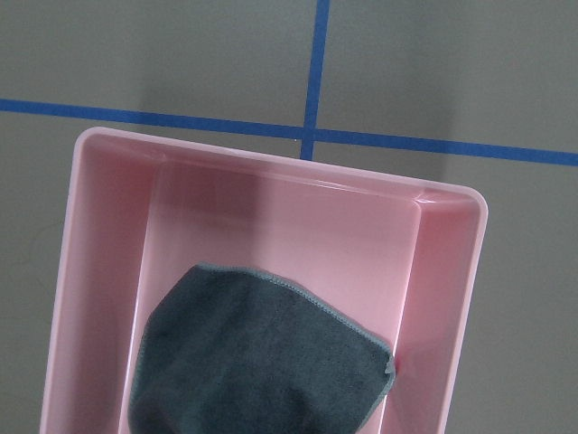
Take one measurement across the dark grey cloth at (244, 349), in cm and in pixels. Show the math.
Physical size ≈ 20.8 cm
Opposite edges: (140, 349), (388, 349)
Size in the image = 388 - 140 = 248 px
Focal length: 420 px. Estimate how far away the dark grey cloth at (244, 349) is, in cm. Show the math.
Depth = focal length * physical size / size in the image = 420 * 20.8 / 248 = 35.2 cm
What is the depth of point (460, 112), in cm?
32.8
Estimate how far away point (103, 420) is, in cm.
33.9
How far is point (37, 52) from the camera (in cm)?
35.1
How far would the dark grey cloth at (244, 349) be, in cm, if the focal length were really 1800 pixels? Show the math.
Depth = focal length * physical size / size in the image = 1800 * 20.8 / 248 = 151.0 cm
